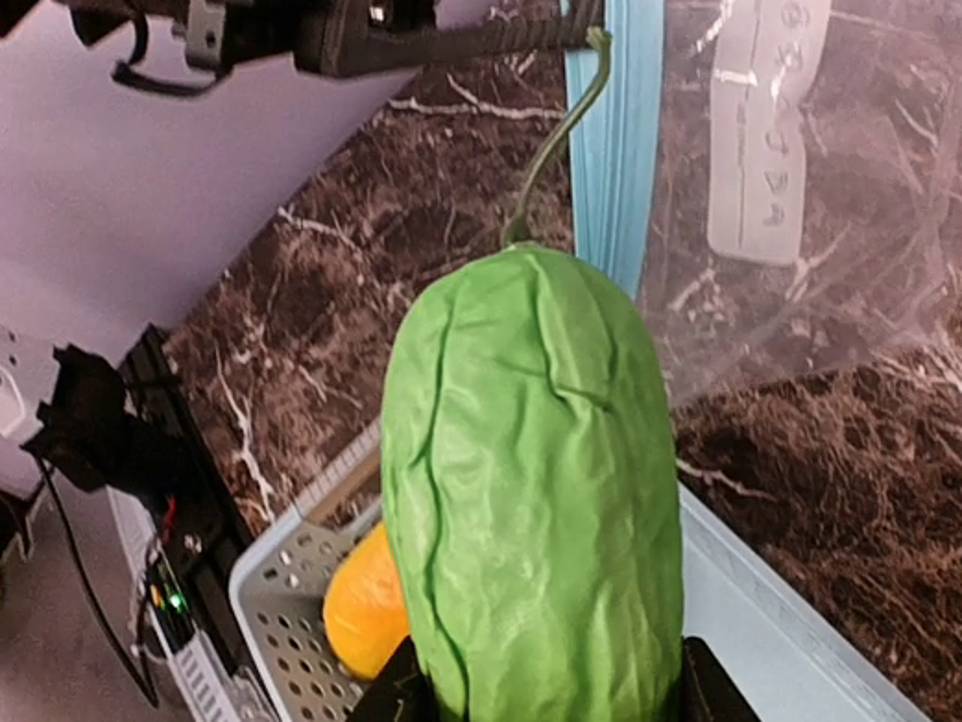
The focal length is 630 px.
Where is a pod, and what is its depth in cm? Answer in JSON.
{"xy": [534, 530], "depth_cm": 6.9}
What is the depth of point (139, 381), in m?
0.559
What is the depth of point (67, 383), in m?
0.353
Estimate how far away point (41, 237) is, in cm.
47.7
